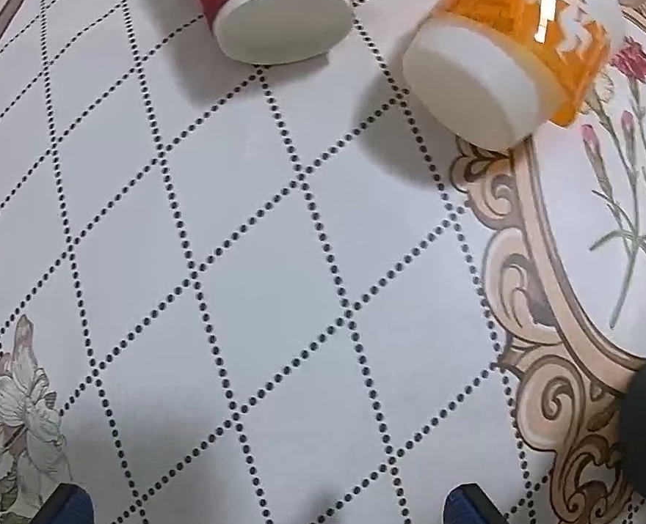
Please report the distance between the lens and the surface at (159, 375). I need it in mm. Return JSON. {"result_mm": 182}
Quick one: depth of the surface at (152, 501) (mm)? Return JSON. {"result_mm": 169}
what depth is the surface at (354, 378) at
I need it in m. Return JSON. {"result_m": 0.180}
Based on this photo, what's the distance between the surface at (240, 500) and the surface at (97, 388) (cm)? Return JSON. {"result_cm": 8.3}
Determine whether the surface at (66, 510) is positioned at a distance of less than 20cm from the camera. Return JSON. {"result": true}
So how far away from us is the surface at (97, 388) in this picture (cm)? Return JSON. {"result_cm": 18.1}
